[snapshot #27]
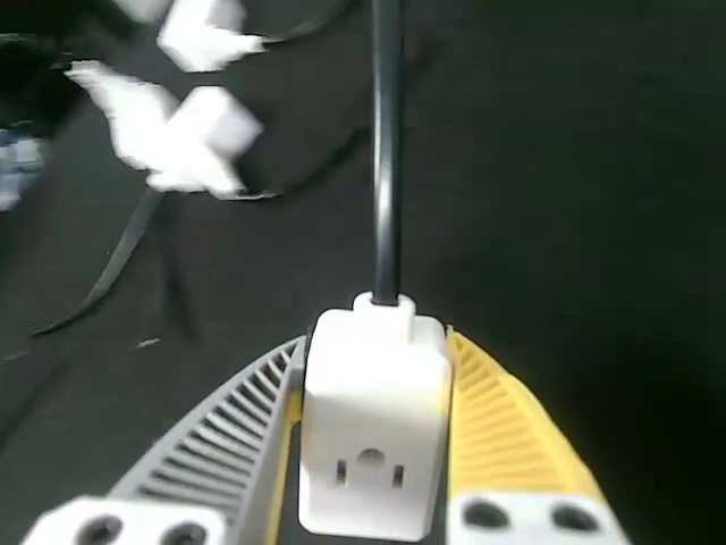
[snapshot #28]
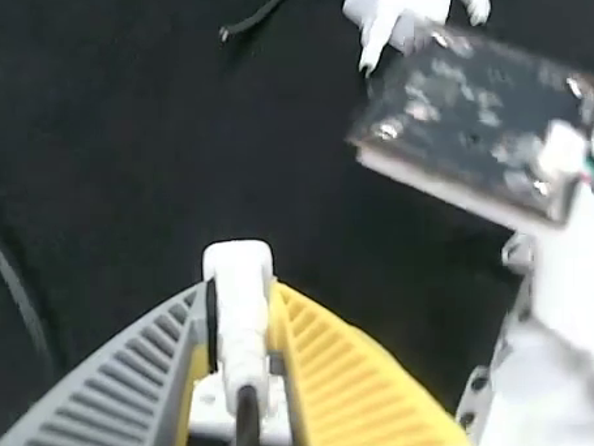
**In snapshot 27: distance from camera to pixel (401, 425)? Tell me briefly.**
Depth: 4 in.

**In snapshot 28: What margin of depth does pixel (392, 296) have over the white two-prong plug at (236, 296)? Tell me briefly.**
Estimated 6 in.

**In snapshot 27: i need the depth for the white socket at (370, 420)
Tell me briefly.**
About 4 in.

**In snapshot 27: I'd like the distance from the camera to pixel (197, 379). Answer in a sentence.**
I'd estimate 9 in.

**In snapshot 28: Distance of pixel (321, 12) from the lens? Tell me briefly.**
Roughly 12 in.

